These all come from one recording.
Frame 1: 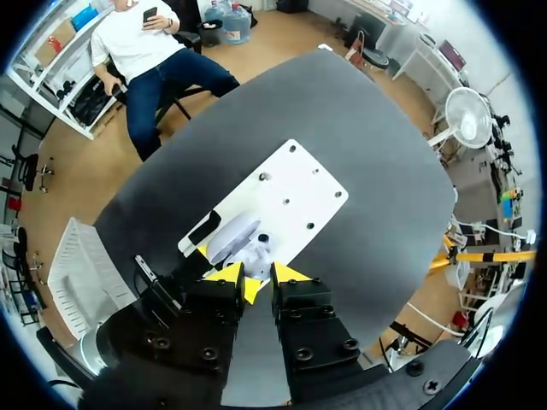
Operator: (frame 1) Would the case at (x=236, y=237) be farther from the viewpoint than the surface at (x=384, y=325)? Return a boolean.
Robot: false
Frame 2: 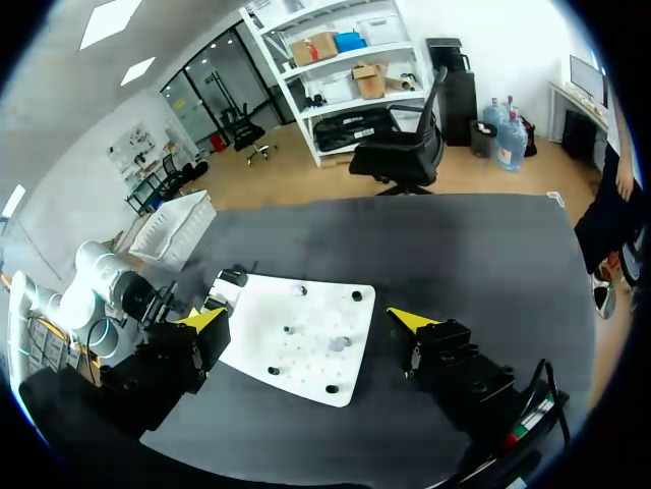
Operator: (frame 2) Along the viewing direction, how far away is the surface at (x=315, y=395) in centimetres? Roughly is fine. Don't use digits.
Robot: twenty centimetres
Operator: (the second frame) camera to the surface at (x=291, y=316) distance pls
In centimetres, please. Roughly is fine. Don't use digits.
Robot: twenty-eight centimetres
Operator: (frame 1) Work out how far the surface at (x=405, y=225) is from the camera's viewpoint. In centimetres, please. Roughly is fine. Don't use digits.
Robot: thirty-two centimetres
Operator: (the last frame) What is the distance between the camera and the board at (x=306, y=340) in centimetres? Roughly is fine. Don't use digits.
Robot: twenty-five centimetres
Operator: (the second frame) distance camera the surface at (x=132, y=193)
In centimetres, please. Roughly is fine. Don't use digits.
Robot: two hundred seventy-four centimetres
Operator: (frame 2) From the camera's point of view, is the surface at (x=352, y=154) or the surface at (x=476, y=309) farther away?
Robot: the surface at (x=352, y=154)
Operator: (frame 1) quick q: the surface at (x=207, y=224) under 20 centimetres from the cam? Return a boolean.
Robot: false
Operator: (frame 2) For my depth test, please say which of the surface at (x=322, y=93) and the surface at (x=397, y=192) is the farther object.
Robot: the surface at (x=322, y=93)
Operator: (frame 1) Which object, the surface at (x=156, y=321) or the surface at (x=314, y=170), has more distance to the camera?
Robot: the surface at (x=314, y=170)
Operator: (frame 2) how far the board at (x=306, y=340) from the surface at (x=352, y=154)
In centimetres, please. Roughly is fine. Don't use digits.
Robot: one hundred ninety-nine centimetres
